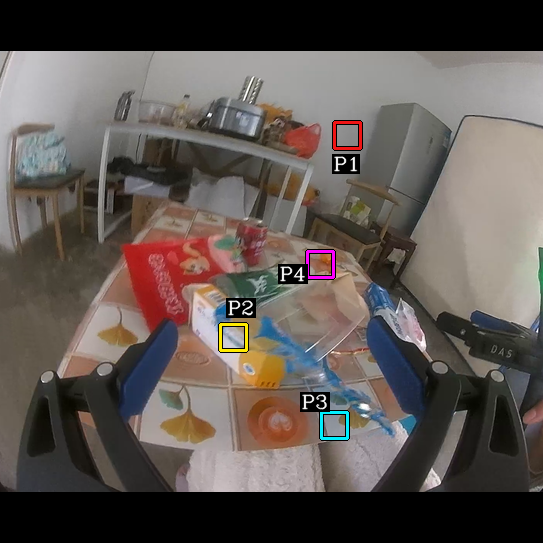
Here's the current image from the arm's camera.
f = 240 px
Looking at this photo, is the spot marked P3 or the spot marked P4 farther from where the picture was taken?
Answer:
spot marked P4
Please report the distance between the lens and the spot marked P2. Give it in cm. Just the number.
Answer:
24.1
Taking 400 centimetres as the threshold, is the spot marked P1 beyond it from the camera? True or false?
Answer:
False.
